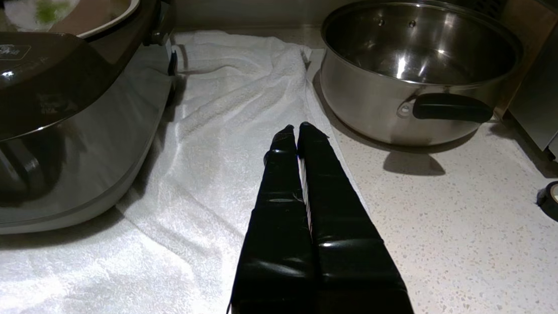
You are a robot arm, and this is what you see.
Find the depth of the point at (261, 7). I'd say 595 millimeters.
Quick one: depth of the point at (193, 294)? The camera is 294 millimeters from the point at (193, 294).
What is the depth value of the point at (193, 201)? Estimated at 363 millimeters.
I want to know how far the point at (99, 193) is from the camera. Looks like 300 millimeters.
